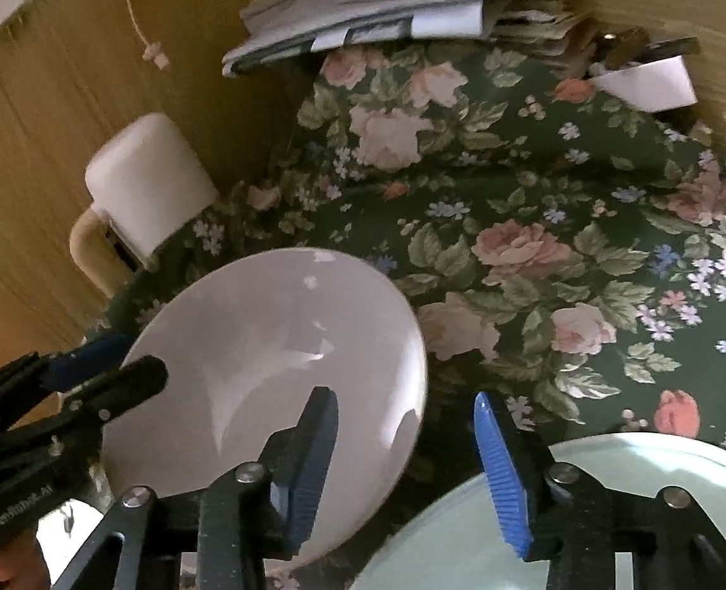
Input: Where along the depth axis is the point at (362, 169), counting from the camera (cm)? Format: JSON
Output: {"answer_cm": 28.2}
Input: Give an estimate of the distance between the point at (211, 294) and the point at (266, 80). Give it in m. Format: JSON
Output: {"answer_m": 0.233}
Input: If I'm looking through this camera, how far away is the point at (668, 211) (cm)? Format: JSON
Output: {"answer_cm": 19.6}
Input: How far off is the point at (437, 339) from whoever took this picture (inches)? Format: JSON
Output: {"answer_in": 7.9}
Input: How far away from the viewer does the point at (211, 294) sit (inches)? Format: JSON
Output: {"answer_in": 8.0}
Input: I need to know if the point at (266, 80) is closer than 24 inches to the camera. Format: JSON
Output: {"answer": true}
